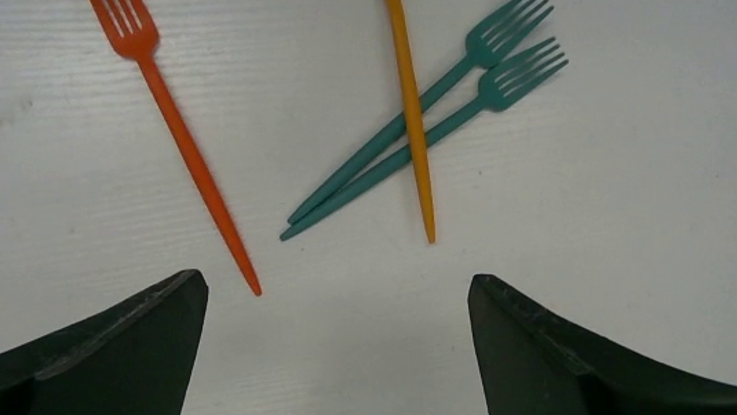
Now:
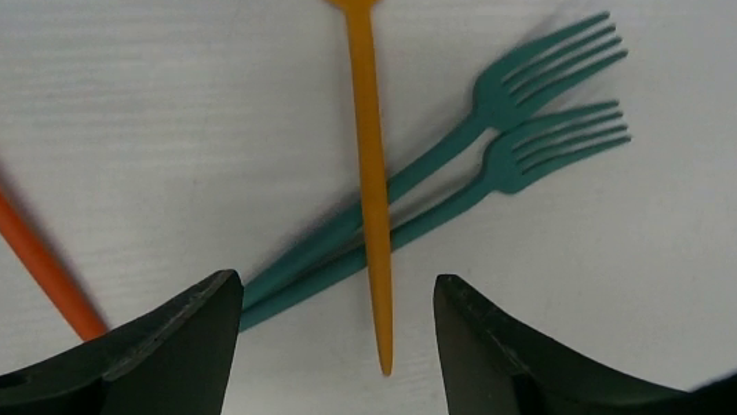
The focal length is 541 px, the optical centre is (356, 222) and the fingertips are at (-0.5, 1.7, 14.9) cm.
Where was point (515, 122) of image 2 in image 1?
[495, 61]
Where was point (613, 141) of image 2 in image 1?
[558, 65]
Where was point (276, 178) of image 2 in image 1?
[345, 103]
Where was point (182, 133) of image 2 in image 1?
[286, 77]
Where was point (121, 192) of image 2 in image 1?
[248, 117]
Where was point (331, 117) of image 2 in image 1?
[379, 62]
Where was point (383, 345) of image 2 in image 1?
[428, 218]
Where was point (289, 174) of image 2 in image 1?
[354, 100]
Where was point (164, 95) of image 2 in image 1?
[276, 53]
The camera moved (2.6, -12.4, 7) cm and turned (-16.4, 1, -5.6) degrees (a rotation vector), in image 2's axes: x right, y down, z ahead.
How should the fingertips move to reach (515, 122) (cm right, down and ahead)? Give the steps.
Match in image 1: (495, 61)
Lens distortion: small
Without the rotation = (495, 61) rotated by (16.4, -1, 5.6) degrees = (529, -110)
Disparity in y = -110 - 122 = -232 px
Pixels from centre = -110 - 222 = -332 px
Depth = (focal length * move down - pixels from centre * move ahead) / disparity = (541 * (-12.4) - (-332) * 7) / (-232) = (-6708.4 - (-2324)) / (-232) = -4384.4 / (-232) = 18.9 cm
Right of the camera = (x - centre x) * depth / focal length = (515 - 356) * 18.9 / 541 = 5.6 cm
Down from the camera = (y - centre y) * depth / focal length = (122 - 222) * 18.9 / 541 = -3.5 cm
From the fingertips = (right, down, depth) - fingertips = (5.6, -3.5, 18.9) - (-0.5, 1.7, 14.9) = (6.1, -5.2, 4.0) cm
Between the fingers? no
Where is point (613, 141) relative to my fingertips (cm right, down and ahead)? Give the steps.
Match in image 1: (558, 65)
Lens distortion: small
Without the rotation = (558, 65) rotated by (16.4, -1, 5.6) degrees = (597, -97)
Disparity in y = -97 - 141 = -238 px
Pixels from centre = -97 - 222 = -319 px
Depth = (focal length * move down - pixels from centre * move ahead) / disparity = (541 * (-12.4) - (-319) * 7) / (-238) = (-6708.4 - (-2233)) / (-238) = -4475.4 / (-238) = 18.8 cm
Right of the camera = (x - centre x) * depth / focal length = (613 - 356) * 18.8 / 541 = 8.9 cm
Down from the camera = (y - centre y) * depth / focal length = (141 - 222) * 18.8 / 541 = -2.8 cm
From the fingertips = (right, down, depth) - fingertips = (8.9, -2.8, 18.8) - (-0.5, 1.7, 14.9) = (9.4, -4.5, 3.9) cm
Between the fingers? no
